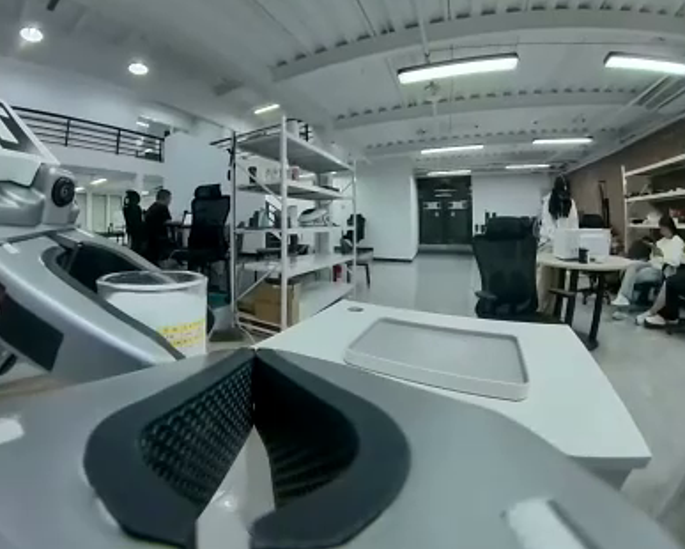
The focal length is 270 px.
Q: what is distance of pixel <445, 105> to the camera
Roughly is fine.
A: 2.78 meters or so.
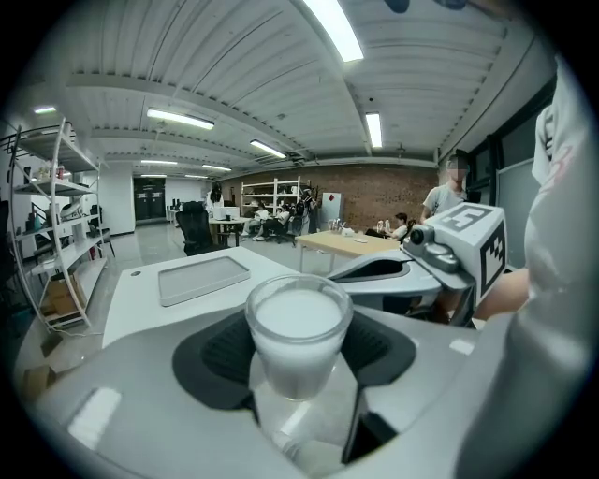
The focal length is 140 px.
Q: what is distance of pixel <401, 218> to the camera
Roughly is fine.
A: 1.85 meters or so.
